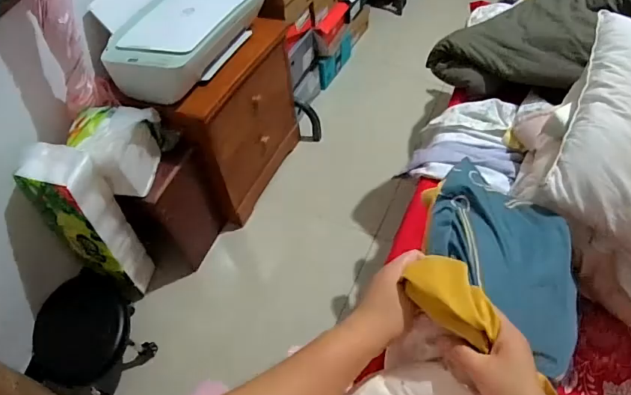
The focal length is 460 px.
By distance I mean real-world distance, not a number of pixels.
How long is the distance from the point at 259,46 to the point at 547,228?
948 mm

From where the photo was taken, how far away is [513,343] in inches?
15.03

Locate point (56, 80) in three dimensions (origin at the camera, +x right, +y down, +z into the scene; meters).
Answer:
(-0.645, -0.323, 1.000)

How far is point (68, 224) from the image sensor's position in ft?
3.472

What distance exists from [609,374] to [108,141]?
1129 millimetres

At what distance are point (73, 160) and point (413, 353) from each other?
2.801 feet

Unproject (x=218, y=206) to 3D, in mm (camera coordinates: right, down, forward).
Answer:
(-286, 23, 1346)

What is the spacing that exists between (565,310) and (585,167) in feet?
0.661

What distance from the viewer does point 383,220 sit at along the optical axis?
1.422 meters

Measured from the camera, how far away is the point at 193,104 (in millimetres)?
1138

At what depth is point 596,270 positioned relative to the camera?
639 millimetres

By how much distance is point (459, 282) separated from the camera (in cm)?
41.6

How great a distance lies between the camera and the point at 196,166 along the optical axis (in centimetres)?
122.6

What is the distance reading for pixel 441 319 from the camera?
406mm

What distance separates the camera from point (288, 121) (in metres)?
1.553

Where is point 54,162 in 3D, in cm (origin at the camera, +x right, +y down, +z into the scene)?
(-59.8, -10.7, 93.7)

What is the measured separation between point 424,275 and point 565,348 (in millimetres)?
303
